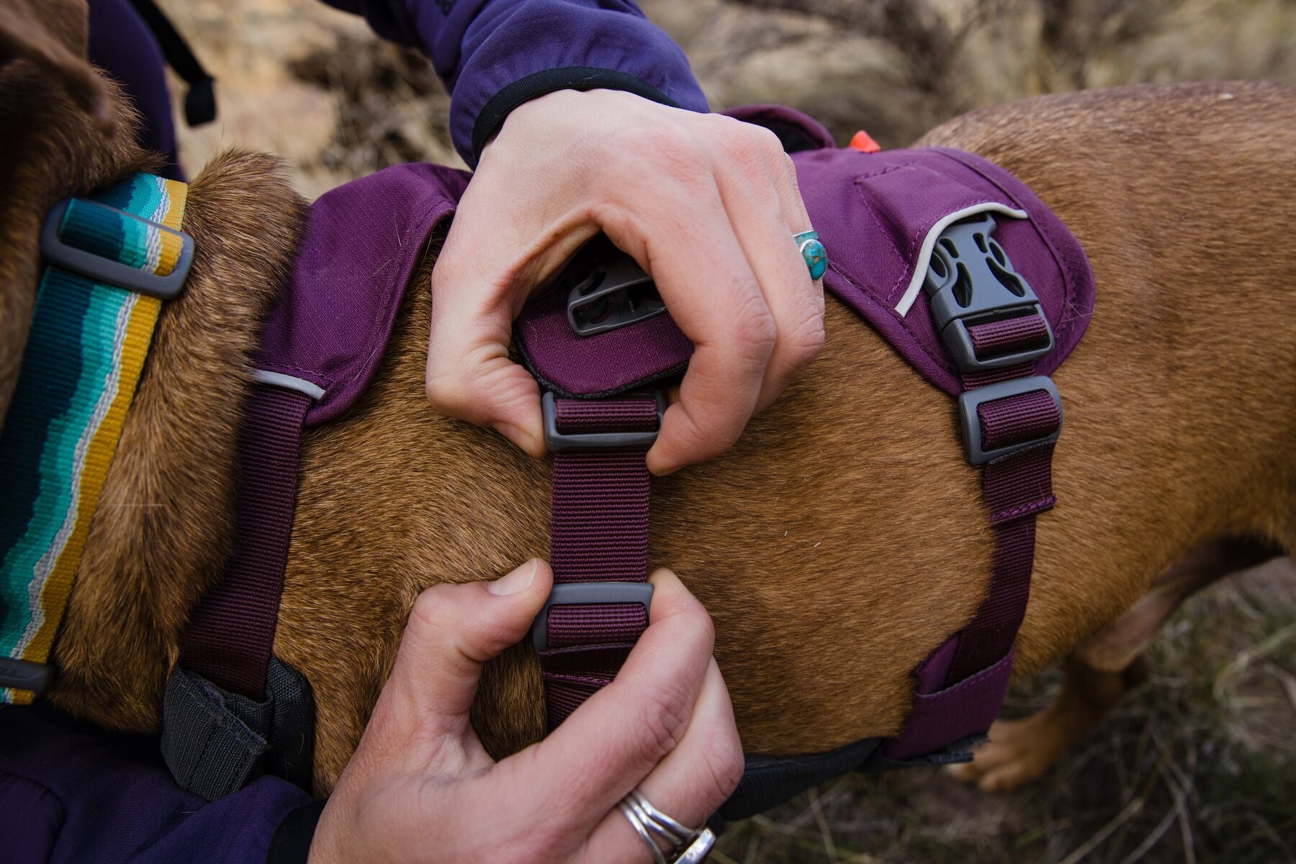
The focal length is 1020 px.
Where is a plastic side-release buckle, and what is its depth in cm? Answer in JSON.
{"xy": [978, 294], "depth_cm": 46.1}
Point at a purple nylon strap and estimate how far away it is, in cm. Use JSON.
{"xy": [1012, 521], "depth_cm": 48.5}
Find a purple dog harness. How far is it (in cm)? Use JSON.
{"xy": [604, 424], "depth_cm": 41.7}
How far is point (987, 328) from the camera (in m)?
0.457
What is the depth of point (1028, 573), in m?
0.496
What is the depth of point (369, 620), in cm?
44.4
